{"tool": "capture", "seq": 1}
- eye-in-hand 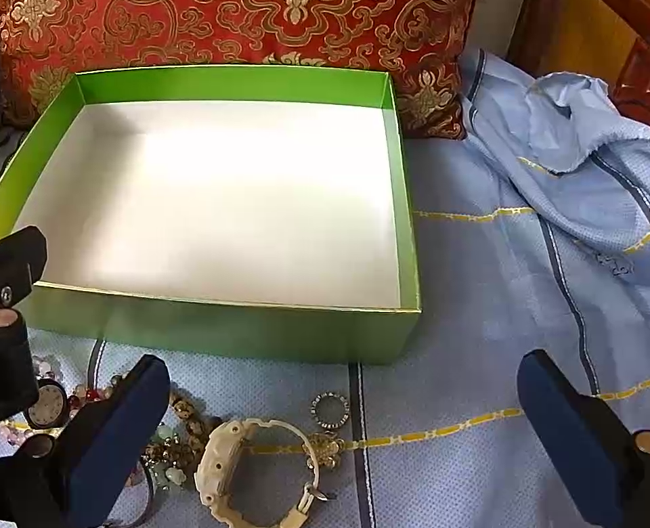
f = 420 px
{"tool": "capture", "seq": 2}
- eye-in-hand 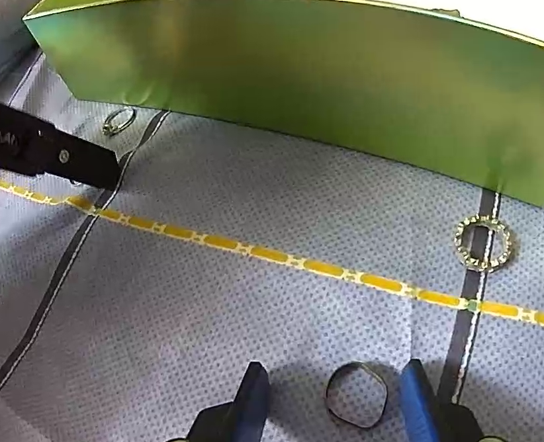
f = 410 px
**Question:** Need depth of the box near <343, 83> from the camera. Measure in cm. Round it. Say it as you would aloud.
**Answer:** Fourteen centimetres

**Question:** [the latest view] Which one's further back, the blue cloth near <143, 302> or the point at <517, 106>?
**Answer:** The blue cloth near <143, 302>

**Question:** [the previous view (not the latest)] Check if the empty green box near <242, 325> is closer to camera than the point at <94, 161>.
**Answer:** Yes

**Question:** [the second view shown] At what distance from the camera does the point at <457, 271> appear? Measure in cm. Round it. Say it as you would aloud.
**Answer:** Thirteen centimetres

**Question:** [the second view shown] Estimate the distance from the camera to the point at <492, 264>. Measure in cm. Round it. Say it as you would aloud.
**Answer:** Thirteen centimetres

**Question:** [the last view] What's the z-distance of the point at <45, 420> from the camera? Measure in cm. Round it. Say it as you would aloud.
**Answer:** Thirteen centimetres

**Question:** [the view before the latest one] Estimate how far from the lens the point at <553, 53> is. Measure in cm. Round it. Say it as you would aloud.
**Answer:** Forty centimetres

